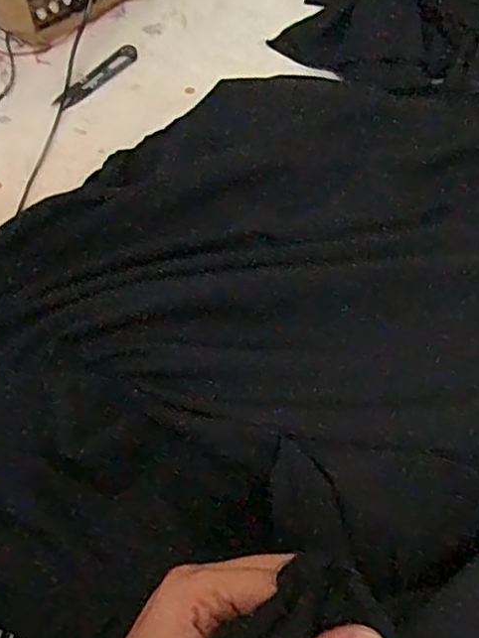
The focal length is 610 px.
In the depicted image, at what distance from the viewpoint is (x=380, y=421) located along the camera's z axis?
0.360m

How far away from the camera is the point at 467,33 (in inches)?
23.58

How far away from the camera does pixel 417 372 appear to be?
37.3cm

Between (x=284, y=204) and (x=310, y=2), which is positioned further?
(x=310, y=2)

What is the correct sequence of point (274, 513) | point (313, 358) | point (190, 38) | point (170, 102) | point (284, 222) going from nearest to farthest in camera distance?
point (274, 513)
point (313, 358)
point (284, 222)
point (170, 102)
point (190, 38)

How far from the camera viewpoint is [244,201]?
1.420 feet

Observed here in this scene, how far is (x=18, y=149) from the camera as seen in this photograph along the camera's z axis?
57.2 cm

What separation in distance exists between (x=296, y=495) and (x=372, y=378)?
0.282 feet

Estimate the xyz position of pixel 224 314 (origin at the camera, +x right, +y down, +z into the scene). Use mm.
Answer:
(-10, -4, 401)

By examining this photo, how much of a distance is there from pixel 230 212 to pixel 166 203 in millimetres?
46

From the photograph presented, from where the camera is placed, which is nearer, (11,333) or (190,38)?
(11,333)

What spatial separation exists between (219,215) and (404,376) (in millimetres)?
166

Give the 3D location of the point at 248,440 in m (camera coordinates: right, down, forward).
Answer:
(0.006, 0.070, 0.359)

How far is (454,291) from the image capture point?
39.9 cm

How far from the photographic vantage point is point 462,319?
1.275 ft

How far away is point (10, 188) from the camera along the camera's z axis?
550mm

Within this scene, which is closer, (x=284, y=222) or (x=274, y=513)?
(x=274, y=513)

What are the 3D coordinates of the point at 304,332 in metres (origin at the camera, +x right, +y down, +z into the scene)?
(0.041, 0.009, 0.390)

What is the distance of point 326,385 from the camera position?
1.225 ft

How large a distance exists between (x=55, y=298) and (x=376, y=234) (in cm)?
22.4

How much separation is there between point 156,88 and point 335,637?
554mm

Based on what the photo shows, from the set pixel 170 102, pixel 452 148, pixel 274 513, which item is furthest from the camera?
pixel 170 102

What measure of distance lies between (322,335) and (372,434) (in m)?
0.068
